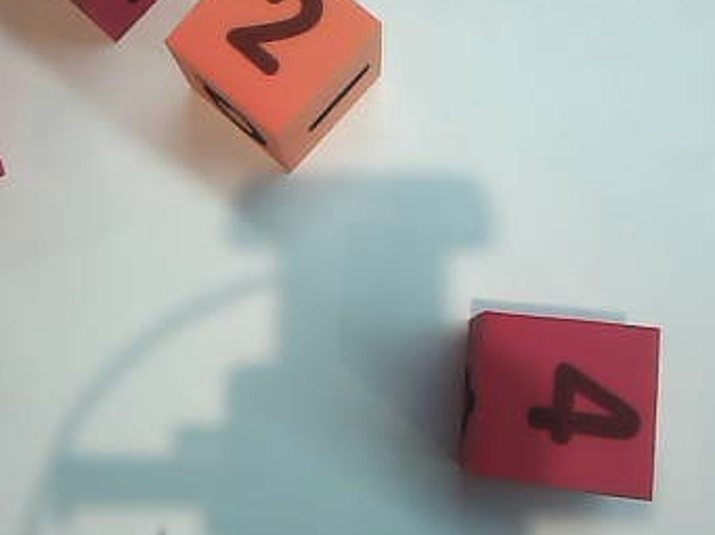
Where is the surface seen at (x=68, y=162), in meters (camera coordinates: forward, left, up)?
(0.348, 0.108, 0.039)

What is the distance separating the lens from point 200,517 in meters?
0.333

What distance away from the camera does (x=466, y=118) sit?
0.349 m

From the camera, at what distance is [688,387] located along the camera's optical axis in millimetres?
337

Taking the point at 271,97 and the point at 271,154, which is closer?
the point at 271,97

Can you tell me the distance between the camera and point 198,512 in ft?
1.092

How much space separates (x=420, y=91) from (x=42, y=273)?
0.154m

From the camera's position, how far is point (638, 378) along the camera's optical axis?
0.288 meters

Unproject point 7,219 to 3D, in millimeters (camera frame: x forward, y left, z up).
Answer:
(346, 130, 18)

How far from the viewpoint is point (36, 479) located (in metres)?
0.335

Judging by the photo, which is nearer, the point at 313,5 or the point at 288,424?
the point at 313,5

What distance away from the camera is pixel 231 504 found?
0.333 m

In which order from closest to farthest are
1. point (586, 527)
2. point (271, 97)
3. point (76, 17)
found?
point (271, 97) → point (586, 527) → point (76, 17)

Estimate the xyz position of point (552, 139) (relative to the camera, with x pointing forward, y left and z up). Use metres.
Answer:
(0.348, -0.070, 0.046)

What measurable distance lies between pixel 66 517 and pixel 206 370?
71 millimetres

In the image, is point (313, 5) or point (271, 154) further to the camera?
point (271, 154)

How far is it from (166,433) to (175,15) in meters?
0.155

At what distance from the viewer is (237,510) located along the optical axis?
1.092 feet

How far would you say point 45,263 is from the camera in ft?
1.128

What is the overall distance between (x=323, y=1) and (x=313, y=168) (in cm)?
6.7

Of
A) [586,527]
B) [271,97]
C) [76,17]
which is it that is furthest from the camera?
[76,17]

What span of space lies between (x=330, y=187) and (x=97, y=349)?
0.103 meters

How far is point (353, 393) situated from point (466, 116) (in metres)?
0.108
